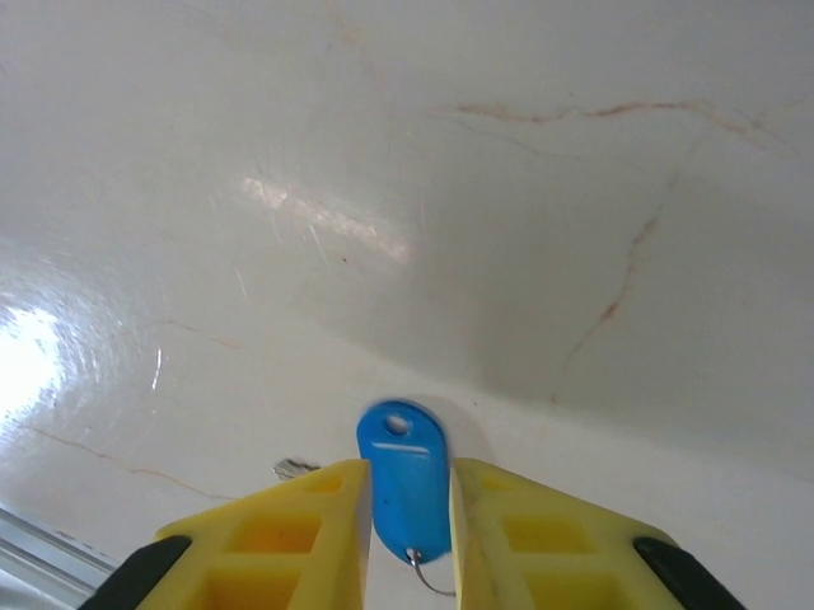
[request] pointing line of jaws within 4.1 centimetres of the blue-headed key at (405, 477)
[reply] Yes.
[request] how much further forward from the fingertips to the blue-headed key at (405, 477)
[reply] Approximately 2.1 centimetres.
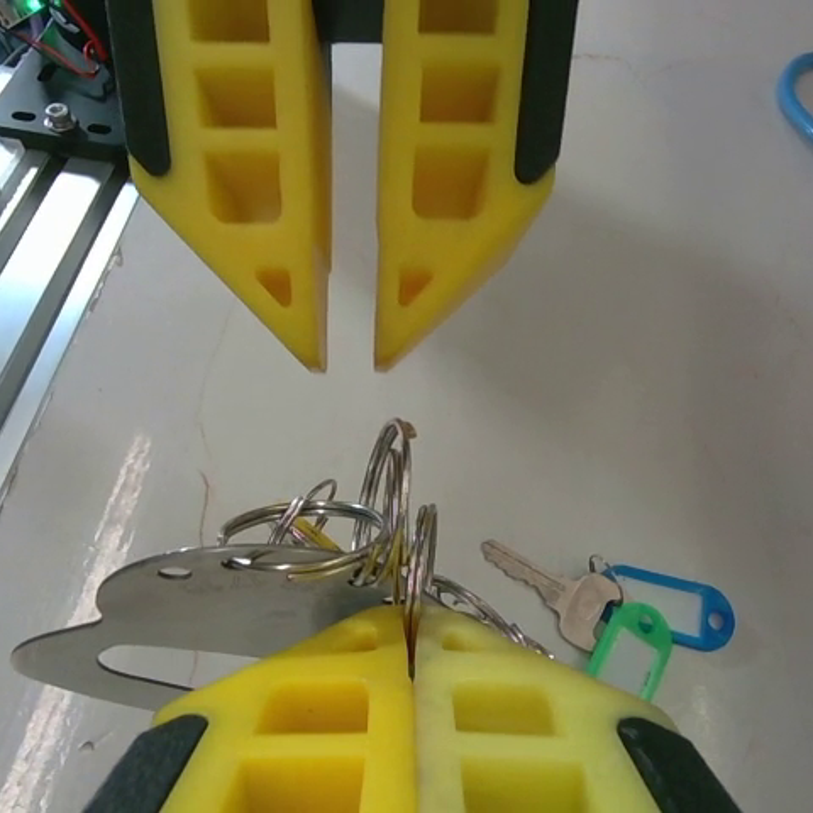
[request] how much further forward from the fingertips to the key at (527, 578)
[reply] Approximately 10.7 centimetres.
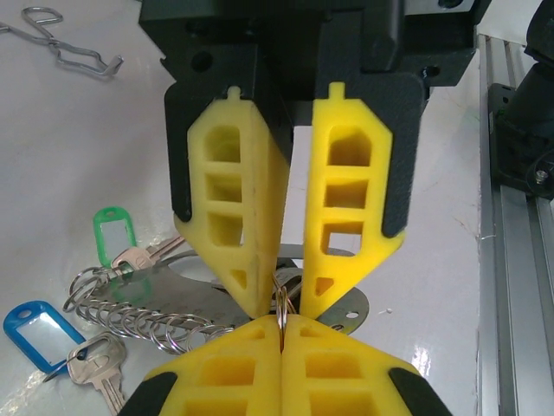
[request] how much further forward from the fingertips to the blue tag at (35, 323)
[reply] Approximately 6.1 centimetres.
